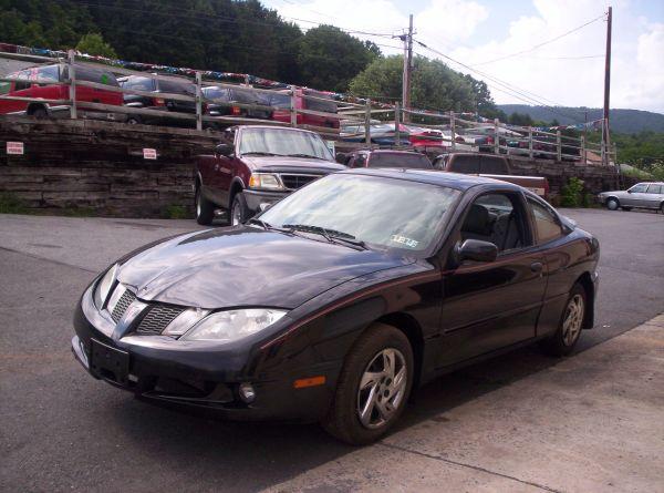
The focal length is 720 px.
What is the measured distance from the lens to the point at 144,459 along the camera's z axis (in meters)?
3.52

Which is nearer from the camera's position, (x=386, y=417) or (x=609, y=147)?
(x=386, y=417)

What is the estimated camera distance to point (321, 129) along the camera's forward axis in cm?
2064

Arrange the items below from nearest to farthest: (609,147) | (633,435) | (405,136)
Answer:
(633,435) → (405,136) → (609,147)

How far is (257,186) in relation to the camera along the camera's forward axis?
34.7ft

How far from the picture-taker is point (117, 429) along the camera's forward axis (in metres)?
3.83

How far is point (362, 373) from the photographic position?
149 inches

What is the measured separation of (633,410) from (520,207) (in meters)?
1.66

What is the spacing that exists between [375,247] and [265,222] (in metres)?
1.02

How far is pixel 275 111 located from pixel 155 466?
17.5 m

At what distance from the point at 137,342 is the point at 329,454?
1.15m

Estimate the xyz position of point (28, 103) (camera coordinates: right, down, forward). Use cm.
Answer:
(-709, -333, 1677)

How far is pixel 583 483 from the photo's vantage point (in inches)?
141

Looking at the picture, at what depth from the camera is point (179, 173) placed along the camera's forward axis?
16.0 m

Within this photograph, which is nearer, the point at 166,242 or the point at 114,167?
the point at 166,242

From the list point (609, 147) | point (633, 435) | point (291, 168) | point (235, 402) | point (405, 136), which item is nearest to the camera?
point (235, 402)

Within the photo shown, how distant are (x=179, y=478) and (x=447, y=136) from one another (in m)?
25.7

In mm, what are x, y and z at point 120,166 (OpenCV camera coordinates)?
(-4426, -1664, 15008)

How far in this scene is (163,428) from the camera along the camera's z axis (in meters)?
3.92

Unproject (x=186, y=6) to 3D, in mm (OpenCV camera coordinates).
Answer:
(-14149, -23349, 69875)

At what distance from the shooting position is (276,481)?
3400 millimetres

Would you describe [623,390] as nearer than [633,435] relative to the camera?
No

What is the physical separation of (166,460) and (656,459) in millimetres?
2657
